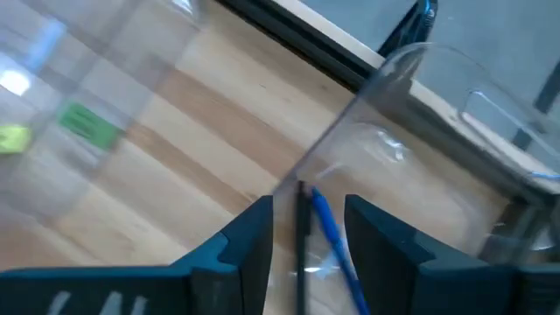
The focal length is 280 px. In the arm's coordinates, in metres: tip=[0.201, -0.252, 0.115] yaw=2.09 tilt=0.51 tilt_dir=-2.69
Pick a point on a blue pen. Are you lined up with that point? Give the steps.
Blue pen: at (337, 249)
Spot straight below the gripper: (292, 202)
Offset right in the image ≈ 0.036 m
Offset up in the image ≈ -0.036 m
Image right, in the arm's axes = (cos(yaw), sin(yaw)) = (cos(2.09), sin(2.09)) = (-0.496, 0.868)
Image up, in the arm's axes = (-sin(yaw), cos(yaw)) = (-0.868, -0.496)
Move = offset right × image right + offset up × image up = 0.036 × (-0.496, 0.868) + (-0.036) × (-0.868, -0.496) = (0.013, 0.049) m
Goal = tip + move = (0.201, -0.252) + (0.013, 0.049) = (0.214, -0.203) m
Distance to move = √(0.013² + 0.049²) = 0.051 m
Lined up (within 0.02 m)? 0.051 ≥ 0.02, so no
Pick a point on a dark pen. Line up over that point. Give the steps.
Dark pen: at (301, 236)
Spot straight below the gripper: (292, 202)
Offset right in the image ≈ 0.007 m
Offset up in the image ≈ -0.027 m
Image right, in the arm's axes = (cos(yaw), sin(yaw)) = (cos(2.09), sin(2.09)) = (-0.496, 0.868)
Image up, in the arm's axes = (-sin(yaw), cos(yaw)) = (-0.868, -0.496)
Move = offset right × image right + offset up × image up = 0.007 × (-0.496, 0.868) + (-0.027) × (-0.868, -0.496) = (0.020, 0.019) m
Goal = tip + move = (0.201, -0.252) + (0.020, 0.019) = (0.221, -0.233) m
Distance to move = √(0.020² + 0.019²) = 0.028 m
Lined up before moving (within 0.02 m)? 0.028 ≥ 0.02, so no
